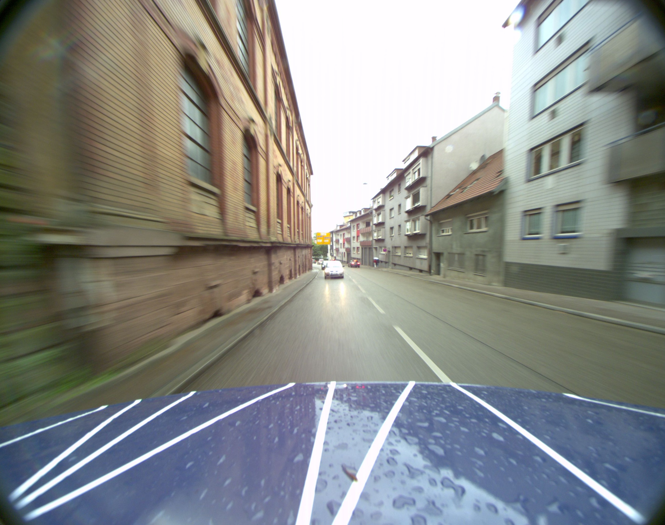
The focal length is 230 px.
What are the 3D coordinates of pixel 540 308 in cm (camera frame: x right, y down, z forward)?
(712, 150, 805)

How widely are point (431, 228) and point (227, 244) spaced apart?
63.5ft

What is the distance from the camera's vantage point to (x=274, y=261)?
11408 millimetres

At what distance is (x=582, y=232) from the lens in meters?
8.34

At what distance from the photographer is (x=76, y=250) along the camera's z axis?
2.58 metres

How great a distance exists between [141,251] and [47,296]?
1054mm

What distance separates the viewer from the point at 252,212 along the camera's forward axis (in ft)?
30.2

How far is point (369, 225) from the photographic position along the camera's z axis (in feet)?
161

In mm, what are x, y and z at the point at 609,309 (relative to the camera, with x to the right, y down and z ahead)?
(8540, 1386, 7240)

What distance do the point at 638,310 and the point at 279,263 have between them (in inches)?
541

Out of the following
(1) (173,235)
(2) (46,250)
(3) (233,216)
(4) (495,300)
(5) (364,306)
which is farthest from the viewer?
(4) (495,300)

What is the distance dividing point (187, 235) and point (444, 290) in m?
12.5

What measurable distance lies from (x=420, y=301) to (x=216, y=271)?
7.43 metres

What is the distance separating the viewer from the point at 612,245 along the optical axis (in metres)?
7.47

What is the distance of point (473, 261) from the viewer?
48.9ft

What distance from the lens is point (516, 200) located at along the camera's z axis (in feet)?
37.2

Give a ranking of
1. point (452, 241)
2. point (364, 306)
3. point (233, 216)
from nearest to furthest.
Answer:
point (233, 216) → point (364, 306) → point (452, 241)

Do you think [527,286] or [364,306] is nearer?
[364,306]

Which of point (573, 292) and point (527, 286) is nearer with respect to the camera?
point (573, 292)

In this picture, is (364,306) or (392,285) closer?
(364,306)

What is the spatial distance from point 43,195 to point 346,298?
30.1 ft

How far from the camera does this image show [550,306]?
802cm

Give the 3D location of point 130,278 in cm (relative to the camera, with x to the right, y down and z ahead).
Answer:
(-288, 19, 331)
